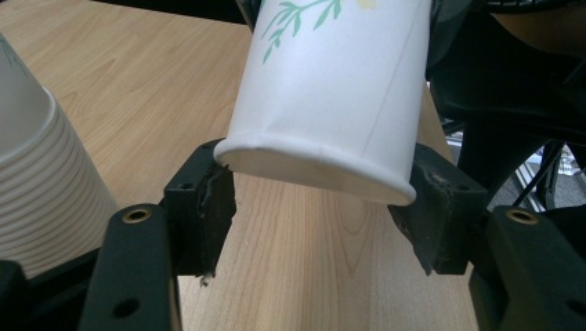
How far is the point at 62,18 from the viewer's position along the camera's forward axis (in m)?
0.404

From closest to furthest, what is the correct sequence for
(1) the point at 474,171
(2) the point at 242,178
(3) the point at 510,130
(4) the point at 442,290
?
(4) the point at 442,290, (2) the point at 242,178, (3) the point at 510,130, (1) the point at 474,171

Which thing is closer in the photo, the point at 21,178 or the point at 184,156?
the point at 21,178

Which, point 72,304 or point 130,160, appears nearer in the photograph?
point 72,304

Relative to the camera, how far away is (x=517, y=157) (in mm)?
364

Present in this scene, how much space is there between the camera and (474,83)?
0.336m

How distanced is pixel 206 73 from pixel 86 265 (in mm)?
318

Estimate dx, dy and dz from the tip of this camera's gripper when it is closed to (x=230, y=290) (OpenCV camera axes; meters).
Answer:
(-0.049, 0.075, 0.072)

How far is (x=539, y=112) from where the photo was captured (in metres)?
0.313

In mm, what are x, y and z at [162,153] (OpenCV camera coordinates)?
(-112, -10, 257)

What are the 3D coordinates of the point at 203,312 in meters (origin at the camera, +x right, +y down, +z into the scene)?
(-0.052, 0.086, 0.174)

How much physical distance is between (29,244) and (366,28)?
6.75 inches

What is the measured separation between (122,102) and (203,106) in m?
0.079

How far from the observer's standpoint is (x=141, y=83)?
323 mm

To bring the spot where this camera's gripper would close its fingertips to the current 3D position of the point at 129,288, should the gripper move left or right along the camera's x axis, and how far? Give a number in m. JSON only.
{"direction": "left", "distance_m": 0.038}

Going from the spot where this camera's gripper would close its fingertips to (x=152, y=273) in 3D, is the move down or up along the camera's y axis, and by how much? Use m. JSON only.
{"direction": "down", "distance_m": 0.018}

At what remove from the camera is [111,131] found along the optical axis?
10.55 inches

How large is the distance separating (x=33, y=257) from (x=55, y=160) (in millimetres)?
52

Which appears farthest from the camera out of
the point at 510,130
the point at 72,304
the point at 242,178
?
the point at 510,130

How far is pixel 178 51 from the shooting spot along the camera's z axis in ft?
1.240

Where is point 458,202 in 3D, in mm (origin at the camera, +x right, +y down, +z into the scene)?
(40, 9, 72)

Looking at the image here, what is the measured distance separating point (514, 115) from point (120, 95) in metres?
0.407

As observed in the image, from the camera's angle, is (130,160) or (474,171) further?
(474,171)

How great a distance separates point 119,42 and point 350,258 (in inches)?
15.00

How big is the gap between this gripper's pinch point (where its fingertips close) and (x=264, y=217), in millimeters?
122

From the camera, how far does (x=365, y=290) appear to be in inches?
7.58

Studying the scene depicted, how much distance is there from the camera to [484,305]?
65 mm
